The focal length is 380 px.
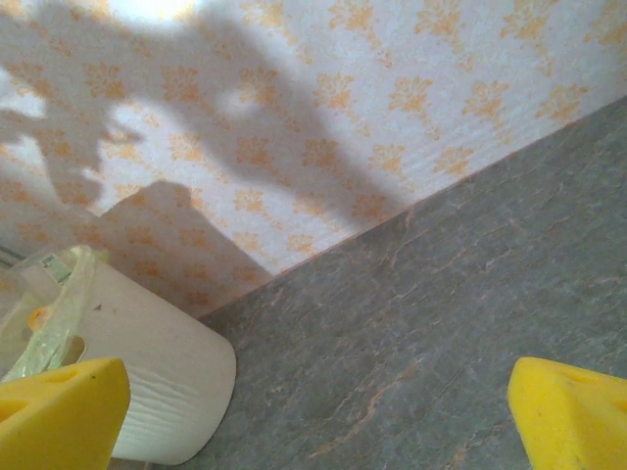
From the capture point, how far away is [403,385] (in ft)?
1.44

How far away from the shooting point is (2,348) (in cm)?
59.2

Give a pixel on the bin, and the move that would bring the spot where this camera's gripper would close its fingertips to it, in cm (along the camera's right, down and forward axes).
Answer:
(167,382), offset (-21.2, 17.7, 44.2)

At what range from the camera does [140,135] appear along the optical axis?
52.4 cm

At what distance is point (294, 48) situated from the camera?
1.430ft

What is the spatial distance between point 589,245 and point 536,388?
38.6 centimetres

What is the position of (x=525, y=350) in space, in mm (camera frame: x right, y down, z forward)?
(205, 117, 375)

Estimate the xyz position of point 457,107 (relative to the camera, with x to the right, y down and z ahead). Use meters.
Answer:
(0.176, -0.158, 0.482)

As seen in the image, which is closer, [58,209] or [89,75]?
[89,75]

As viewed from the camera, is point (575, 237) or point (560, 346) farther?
point (575, 237)

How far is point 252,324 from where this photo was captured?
69.0 centimetres

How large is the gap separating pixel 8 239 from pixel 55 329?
0.37m

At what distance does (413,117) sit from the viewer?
495mm

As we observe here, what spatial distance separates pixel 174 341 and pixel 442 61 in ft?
1.71

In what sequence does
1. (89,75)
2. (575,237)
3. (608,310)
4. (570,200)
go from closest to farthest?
(608,310), (575,237), (570,200), (89,75)

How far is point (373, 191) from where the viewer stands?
58.2cm

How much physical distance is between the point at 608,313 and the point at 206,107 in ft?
1.62

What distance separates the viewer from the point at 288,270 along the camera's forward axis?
2.332ft
